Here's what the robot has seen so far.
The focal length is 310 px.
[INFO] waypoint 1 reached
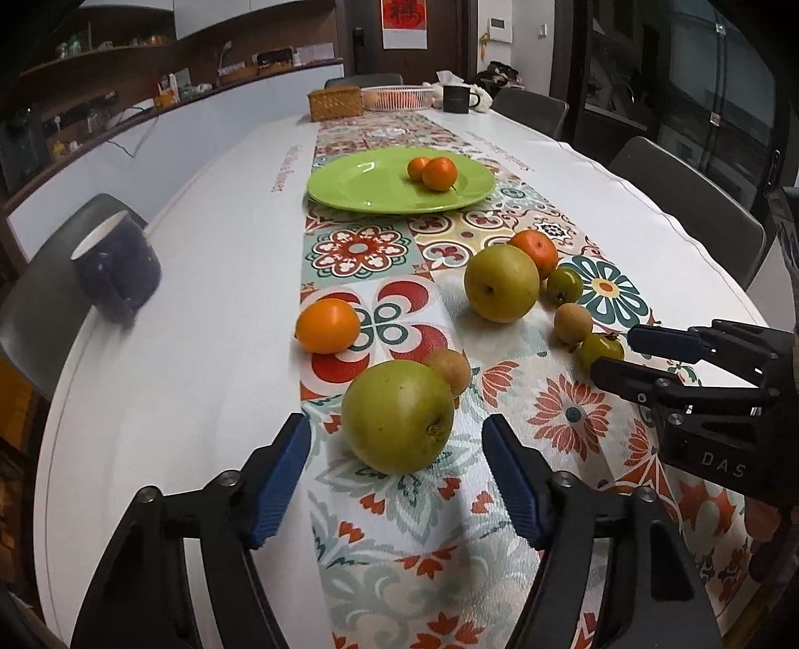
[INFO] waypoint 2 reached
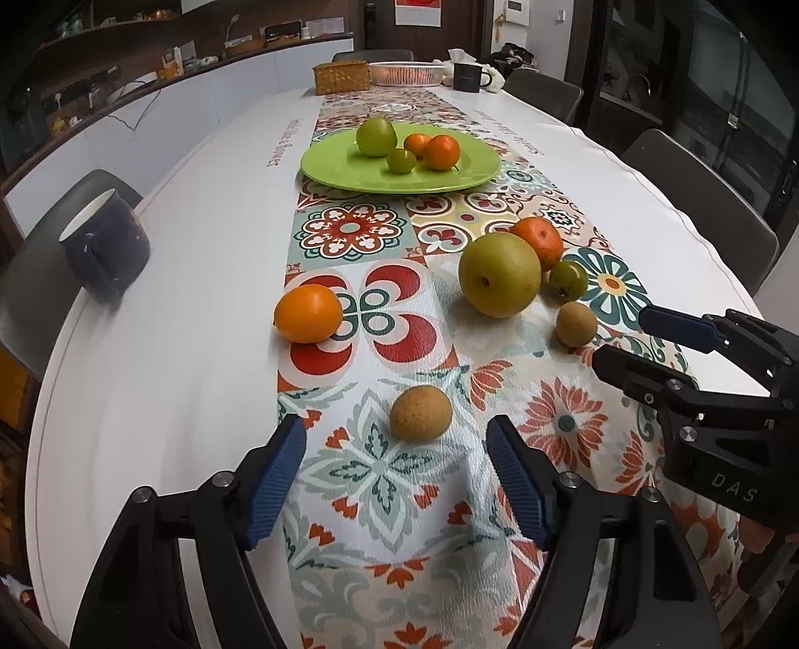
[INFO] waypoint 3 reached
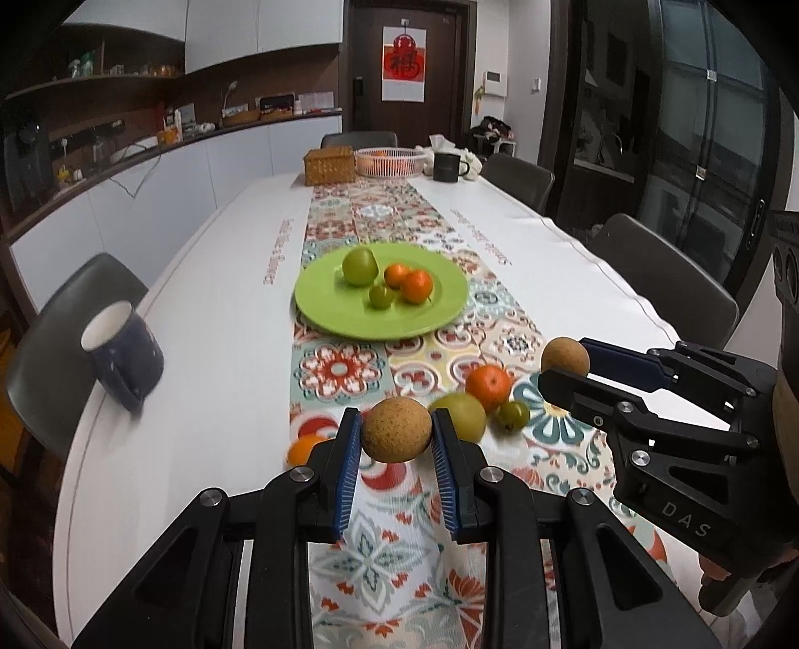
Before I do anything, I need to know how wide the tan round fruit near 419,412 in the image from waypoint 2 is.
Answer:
Around 1.1 inches, I'd say.
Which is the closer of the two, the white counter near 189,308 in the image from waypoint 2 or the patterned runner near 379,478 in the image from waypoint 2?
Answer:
Pretty sure it's the patterned runner.
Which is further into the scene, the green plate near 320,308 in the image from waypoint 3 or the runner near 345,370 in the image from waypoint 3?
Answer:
The farther one is the green plate.
